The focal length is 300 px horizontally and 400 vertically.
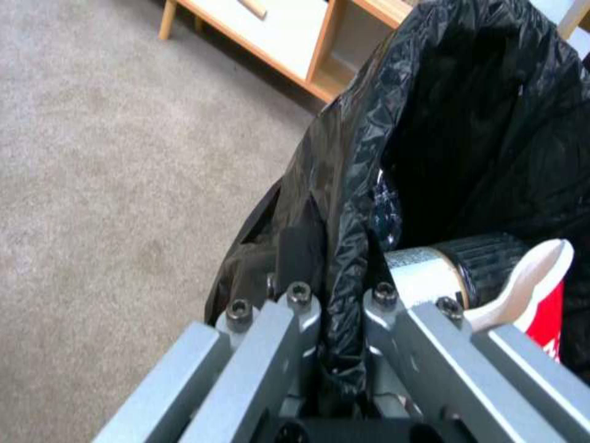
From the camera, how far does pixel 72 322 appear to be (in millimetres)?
498

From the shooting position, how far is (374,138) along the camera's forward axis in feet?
0.318

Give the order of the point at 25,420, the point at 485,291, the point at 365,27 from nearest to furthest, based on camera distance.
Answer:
the point at 485,291 → the point at 25,420 → the point at 365,27

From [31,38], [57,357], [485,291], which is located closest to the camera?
[485,291]

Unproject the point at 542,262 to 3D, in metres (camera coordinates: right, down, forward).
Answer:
(0.119, 0.015, 0.142)

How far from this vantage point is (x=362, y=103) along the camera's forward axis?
0.100 metres

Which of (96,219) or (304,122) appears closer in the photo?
(96,219)

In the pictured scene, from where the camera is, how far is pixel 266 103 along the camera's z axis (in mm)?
1119

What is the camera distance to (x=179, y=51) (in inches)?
43.19

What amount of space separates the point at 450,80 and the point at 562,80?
54 millimetres

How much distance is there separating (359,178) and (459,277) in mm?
88

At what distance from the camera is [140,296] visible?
56.3 cm

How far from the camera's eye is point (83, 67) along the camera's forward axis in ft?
2.814

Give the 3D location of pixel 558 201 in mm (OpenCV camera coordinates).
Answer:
(156, -8, 175)

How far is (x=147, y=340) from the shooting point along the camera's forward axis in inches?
20.68

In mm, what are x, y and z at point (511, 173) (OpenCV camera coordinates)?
(136, -22, 187)

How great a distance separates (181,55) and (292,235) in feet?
3.792

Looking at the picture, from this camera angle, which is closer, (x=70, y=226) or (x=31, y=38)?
(x=70, y=226)

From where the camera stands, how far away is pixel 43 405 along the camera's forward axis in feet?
1.402

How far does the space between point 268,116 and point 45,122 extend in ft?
2.072

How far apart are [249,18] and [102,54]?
0.462m

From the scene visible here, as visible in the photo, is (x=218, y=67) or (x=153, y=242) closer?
(x=153, y=242)

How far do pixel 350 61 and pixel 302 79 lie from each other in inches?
12.89
